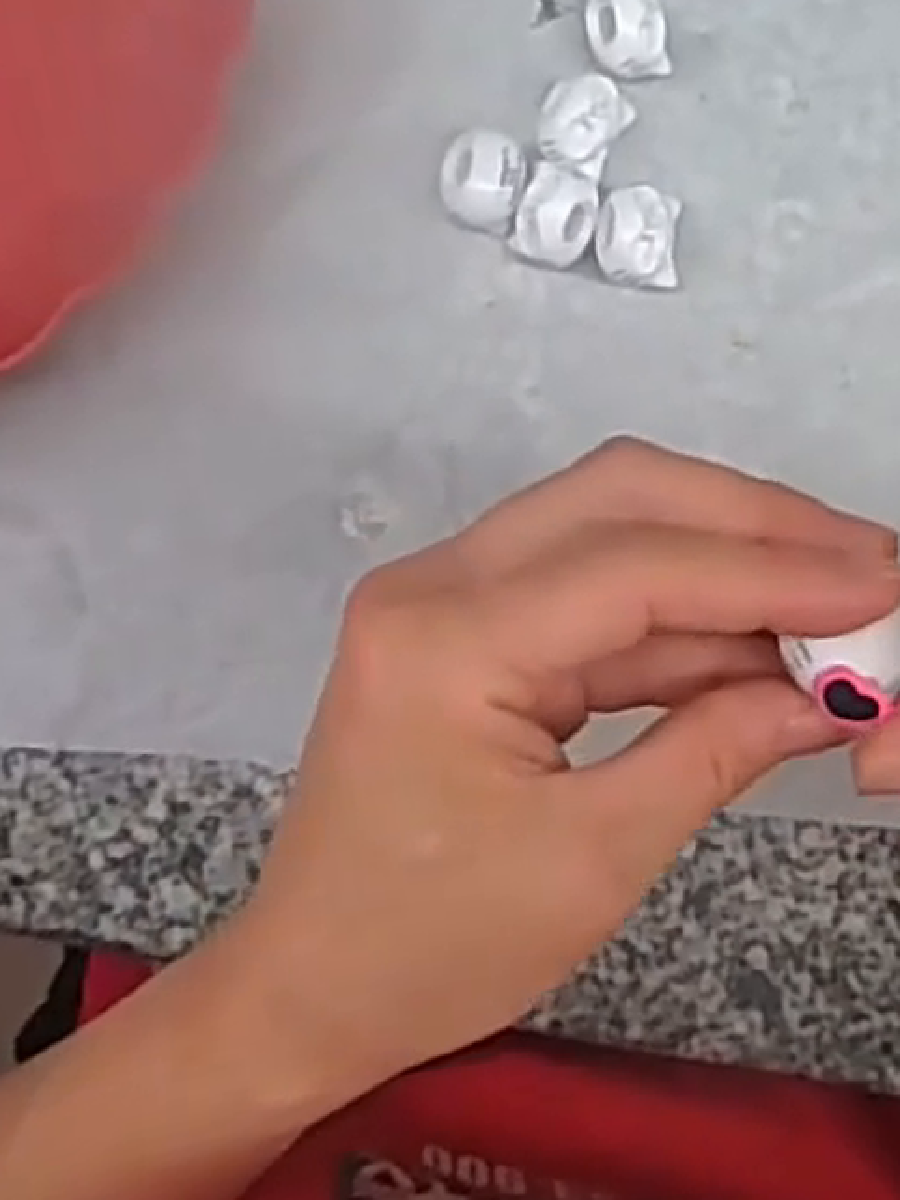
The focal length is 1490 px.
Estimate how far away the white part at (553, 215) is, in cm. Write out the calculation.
Endpoints: (570, 168), (537, 265)
Real span ≈ 2.7 cm
Span in pixels = √((570 − 537)² + (265 − 168)²) = 102 px
Depth = focal length × real span / span in pixels = 1490 × 2.7 / 102 = 39.4 cm
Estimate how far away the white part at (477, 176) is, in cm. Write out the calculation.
Endpoints: (485, 128), (485, 234)
Real span ≈ 2.8 cm
Span in pixels = 234 − 128 = 106 px
Depth = focal length × real span / span in pixels = 1490 × 2.8 / 106 = 39.4 cm
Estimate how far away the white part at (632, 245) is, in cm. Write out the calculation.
Endpoints: (638, 185), (638, 290)
Real span ≈ 2.8 cm
Span in pixels = 290 − 185 = 105 px
Depth = focal length × real span / span in pixels = 1490 × 2.8 / 105 = 39.7 cm
